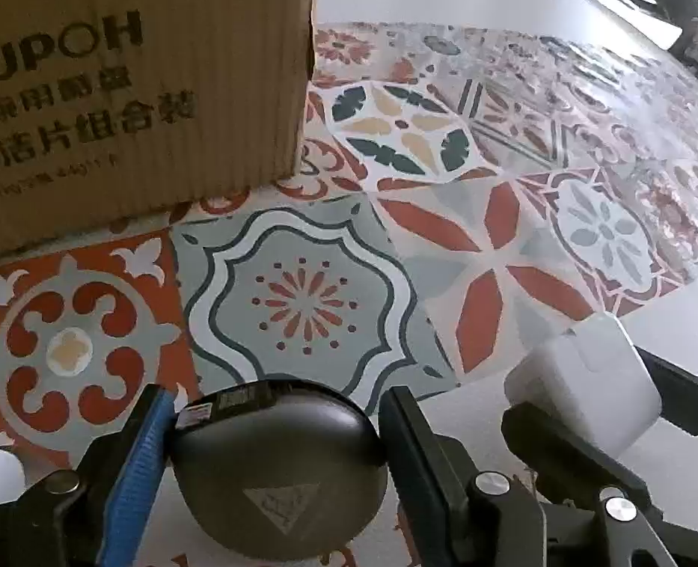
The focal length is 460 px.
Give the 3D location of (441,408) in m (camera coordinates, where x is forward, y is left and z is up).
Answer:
(0.162, -0.035, -0.045)

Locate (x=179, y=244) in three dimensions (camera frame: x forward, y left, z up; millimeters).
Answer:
(181, 70, 16)

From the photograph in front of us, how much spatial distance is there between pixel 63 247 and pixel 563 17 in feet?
1.993

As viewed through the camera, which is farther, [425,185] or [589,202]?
[589,202]

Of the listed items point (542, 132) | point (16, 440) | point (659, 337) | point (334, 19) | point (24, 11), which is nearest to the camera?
point (24, 11)

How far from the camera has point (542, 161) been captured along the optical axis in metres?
0.263

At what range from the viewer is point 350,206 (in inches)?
8.23

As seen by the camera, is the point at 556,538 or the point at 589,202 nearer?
the point at 556,538

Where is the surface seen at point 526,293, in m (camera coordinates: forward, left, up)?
(0.200, -0.082, -0.005)

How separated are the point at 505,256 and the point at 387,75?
15.4 centimetres

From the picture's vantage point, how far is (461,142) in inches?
10.06

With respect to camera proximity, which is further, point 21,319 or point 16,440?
point 21,319

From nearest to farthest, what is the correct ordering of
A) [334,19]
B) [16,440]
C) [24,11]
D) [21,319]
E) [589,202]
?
[24,11] < [16,440] < [21,319] < [589,202] < [334,19]

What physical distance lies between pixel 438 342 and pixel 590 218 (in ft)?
0.453

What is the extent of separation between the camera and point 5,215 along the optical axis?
0.142 meters

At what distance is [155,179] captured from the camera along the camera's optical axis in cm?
16.8

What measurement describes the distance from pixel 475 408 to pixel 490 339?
0.031 meters

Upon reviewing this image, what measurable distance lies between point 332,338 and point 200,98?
0.329 ft

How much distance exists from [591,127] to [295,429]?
0.327 metres

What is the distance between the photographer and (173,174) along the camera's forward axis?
0.560 ft

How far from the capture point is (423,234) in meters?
0.208

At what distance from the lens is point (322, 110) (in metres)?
0.251

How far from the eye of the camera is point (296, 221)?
199 millimetres
